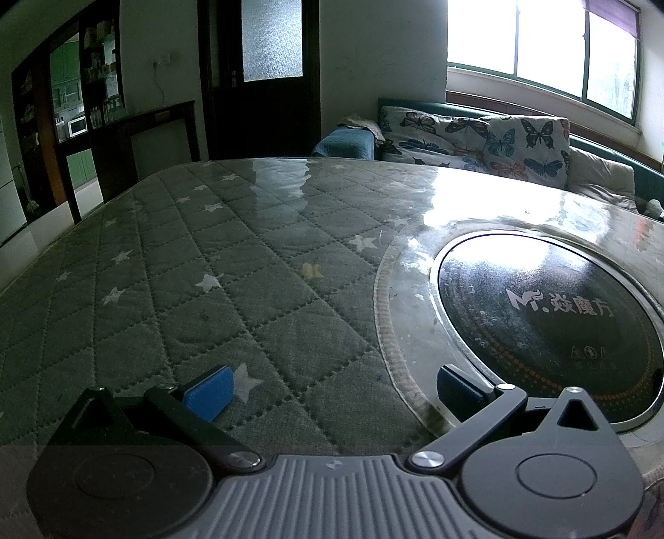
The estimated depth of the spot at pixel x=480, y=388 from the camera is 3.8 in.
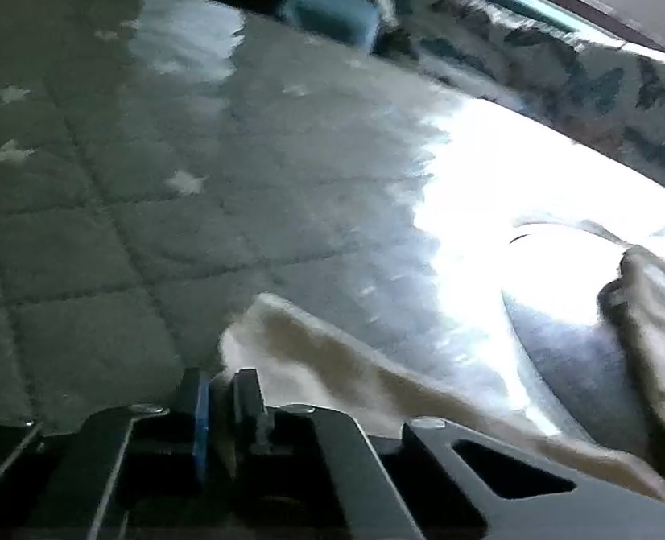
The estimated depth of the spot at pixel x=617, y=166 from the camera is 24.4 in.
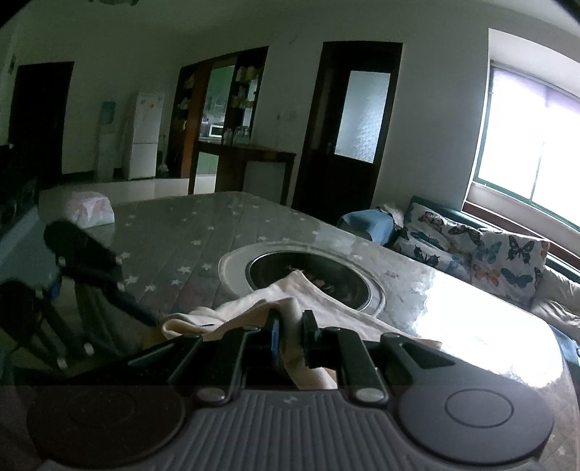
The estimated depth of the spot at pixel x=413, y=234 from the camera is 71.4 in.
